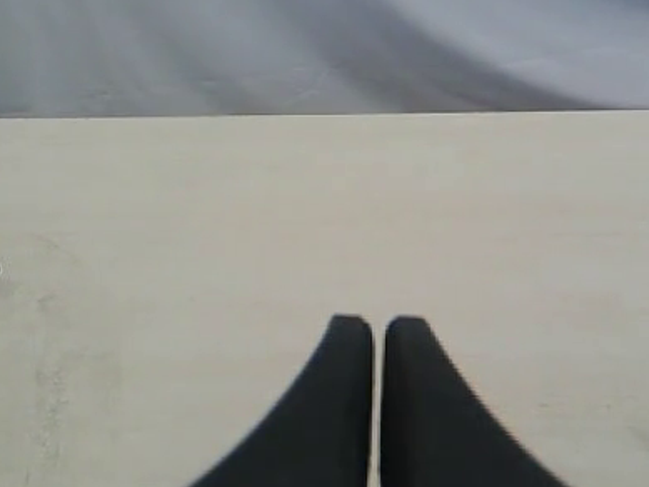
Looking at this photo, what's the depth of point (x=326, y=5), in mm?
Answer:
1187mm.
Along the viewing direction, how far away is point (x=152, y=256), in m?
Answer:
0.54m.
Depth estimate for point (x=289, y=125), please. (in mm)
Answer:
684mm.
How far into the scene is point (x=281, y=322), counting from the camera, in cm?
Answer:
47cm.
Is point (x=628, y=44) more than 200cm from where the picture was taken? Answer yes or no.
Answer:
No.
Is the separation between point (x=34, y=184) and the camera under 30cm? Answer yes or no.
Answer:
No.
